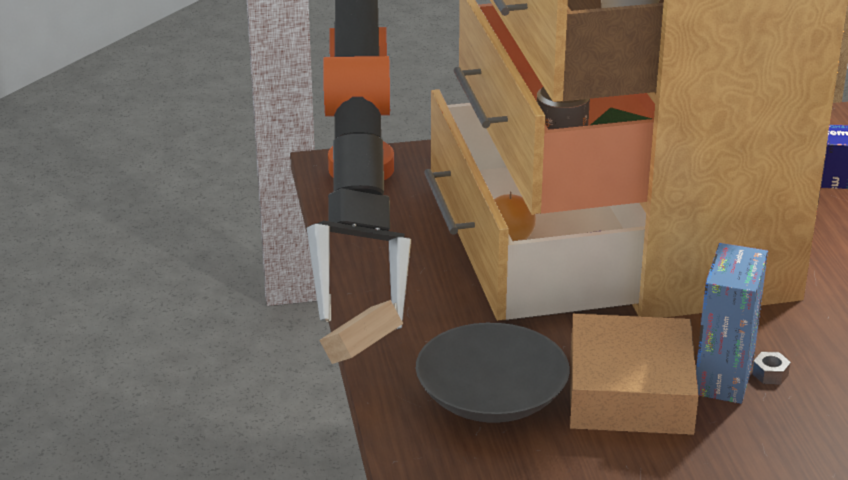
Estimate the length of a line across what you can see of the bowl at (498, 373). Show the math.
Real span ≈ 18.2 cm
Edge pixels: (417, 373), (569, 373)
Span in pixels = 569 − 417 = 152 px
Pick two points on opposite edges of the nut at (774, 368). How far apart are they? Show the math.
Real span ≈ 4.3 cm
Edge pixels: (753, 368), (789, 368)
Span in pixels = 789 − 753 = 36 px
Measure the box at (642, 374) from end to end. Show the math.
Real span ≈ 14.6 cm
Edge pixels: (571, 371), (696, 377)
Span in pixels = √((696 − 571)² + (377 − 371)²) = 125 px
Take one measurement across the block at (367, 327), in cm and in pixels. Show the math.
Real span ≈ 9.8 cm
Edge pixels: (327, 354), (395, 310)
Span in pixels = √((395 − 327)² + (354 − 310)²) = 81 px
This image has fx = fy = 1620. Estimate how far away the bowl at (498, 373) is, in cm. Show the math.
Depth = focal length × real span ÷ span in pixels = 1620 × 18.2 ÷ 152 = 194.0 cm
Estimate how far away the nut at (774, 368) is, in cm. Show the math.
Depth = focal length × real span ÷ span in pixels = 1620 × 4.3 ÷ 36 = 193.5 cm
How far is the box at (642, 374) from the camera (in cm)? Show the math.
Depth = focal length × real span ÷ span in pixels = 1620 × 14.6 ÷ 125 = 189.2 cm
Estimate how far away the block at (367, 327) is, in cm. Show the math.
Depth = focal length × real span ÷ span in pixels = 1620 × 9.8 ÷ 81 = 196.0 cm
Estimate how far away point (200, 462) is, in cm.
320.6
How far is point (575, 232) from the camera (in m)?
2.254
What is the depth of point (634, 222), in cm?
221.0
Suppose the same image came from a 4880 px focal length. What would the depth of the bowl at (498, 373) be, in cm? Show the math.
Depth = focal length × real span ÷ span in pixels = 4880 × 18.2 ÷ 152 = 584.3 cm
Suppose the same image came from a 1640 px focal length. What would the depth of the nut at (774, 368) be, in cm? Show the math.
Depth = focal length × real span ÷ span in pixels = 1640 × 4.3 ÷ 36 = 195.9 cm
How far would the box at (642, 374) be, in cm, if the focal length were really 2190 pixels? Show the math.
Depth = focal length × real span ÷ span in pixels = 2190 × 14.6 ÷ 125 = 255.8 cm
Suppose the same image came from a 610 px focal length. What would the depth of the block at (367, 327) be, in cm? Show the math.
Depth = focal length × real span ÷ span in pixels = 610 × 9.8 ÷ 81 = 73.8 cm
